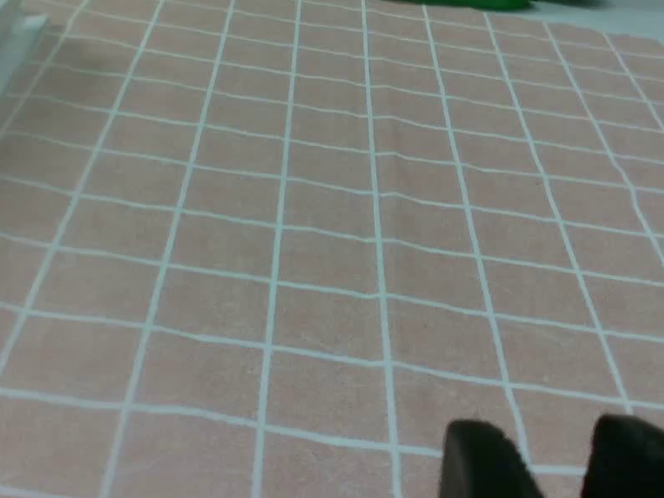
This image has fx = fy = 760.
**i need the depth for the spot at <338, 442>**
307 millimeters

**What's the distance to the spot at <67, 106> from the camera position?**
466 millimeters

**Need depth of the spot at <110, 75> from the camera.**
508 millimeters

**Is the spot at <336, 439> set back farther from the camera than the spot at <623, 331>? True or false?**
false

